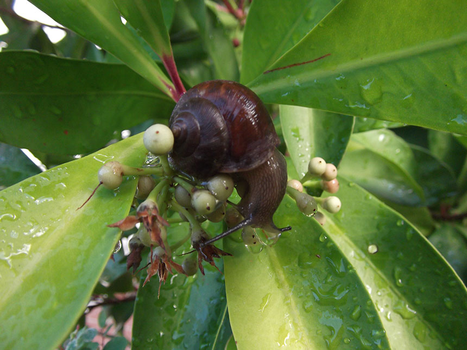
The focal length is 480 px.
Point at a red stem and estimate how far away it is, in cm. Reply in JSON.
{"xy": [174, 76], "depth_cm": 12.7}
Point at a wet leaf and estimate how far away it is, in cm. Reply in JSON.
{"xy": [314, 135], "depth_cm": 13.2}
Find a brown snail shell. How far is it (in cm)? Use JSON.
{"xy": [231, 147], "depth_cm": 10.0}
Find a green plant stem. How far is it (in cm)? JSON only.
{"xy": [186, 215], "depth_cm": 9.9}
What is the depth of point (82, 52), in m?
0.187
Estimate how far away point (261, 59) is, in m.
0.132
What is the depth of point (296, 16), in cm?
12.8
